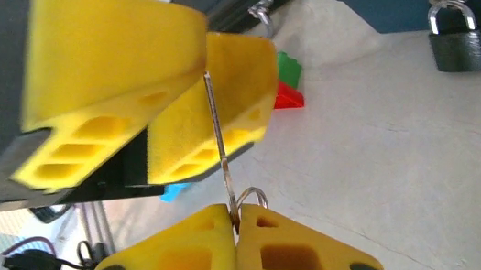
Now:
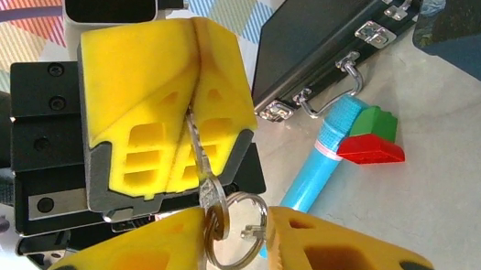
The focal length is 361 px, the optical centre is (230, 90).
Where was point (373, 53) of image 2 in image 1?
[286, 1]
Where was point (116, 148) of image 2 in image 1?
moved
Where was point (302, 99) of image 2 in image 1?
hidden
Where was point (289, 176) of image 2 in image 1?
hidden
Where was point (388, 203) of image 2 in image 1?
[284, 146]
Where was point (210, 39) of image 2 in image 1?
moved
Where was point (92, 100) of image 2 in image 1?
moved
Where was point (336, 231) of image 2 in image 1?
on the gripper
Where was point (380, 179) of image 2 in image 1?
[280, 124]
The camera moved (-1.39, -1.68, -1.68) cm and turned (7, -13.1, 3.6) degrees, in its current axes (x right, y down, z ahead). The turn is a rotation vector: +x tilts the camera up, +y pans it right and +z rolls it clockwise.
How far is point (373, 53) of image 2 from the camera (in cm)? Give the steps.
Same point in image 1: (286, 1)
Lens distortion: small
Without the rotation = (286, 1) rotated by (-7, 13.1, -3.6) degrees = (368, 37)
Disparity in y = 37 - 53 = -16 px
Pixels from centre = 37 - 90 = -53 px
Depth = (focal length * move down - pixels from centre * move ahead) / disparity = (361 * (-1.68) - (-53) * (-1.68)) / (-16) = (-606.48 - 89.04) / (-16) = -695.52 / (-16) = 43.5 cm
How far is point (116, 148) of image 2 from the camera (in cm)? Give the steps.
Same point in image 1: it moved, so can't triangulate
Depth by eye ~ 9.7 cm
